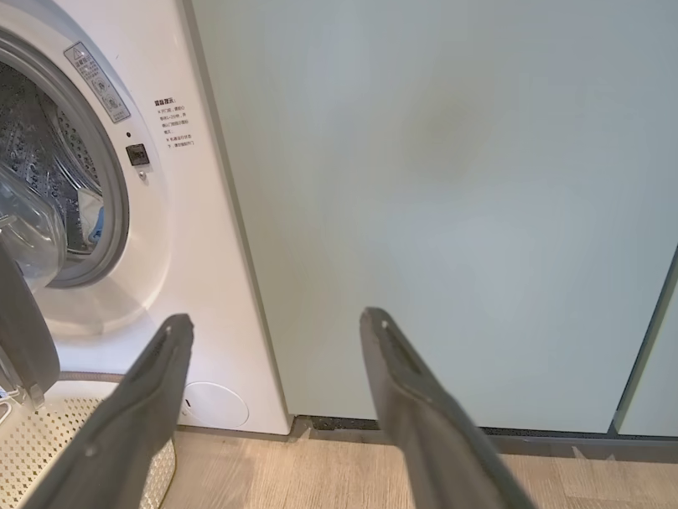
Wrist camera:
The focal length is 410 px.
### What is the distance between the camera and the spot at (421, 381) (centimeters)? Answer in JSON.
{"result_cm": 8.3}

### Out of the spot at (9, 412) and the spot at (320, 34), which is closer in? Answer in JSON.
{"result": "spot at (320, 34)"}

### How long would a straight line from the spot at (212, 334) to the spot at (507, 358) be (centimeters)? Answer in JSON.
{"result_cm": 35.4}

